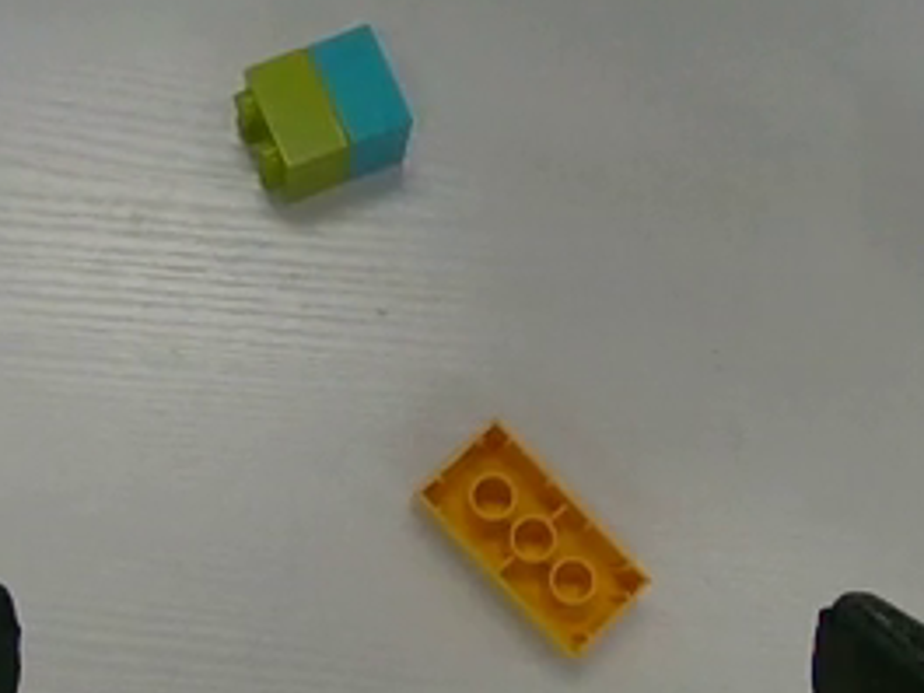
Reading across the image the way English is read, which one comes later, the yellow-orange lego at pixel <519, 526> or the cyan brick at pixel <365, 89>?
A) the cyan brick B) the yellow-orange lego
B) the yellow-orange lego
Which side of the cyan brick at pixel <365, 89> is the inner side, facing the yellow-orange lego at pixel <519, 526>, in the image, right or left?
A) left B) right
B) right
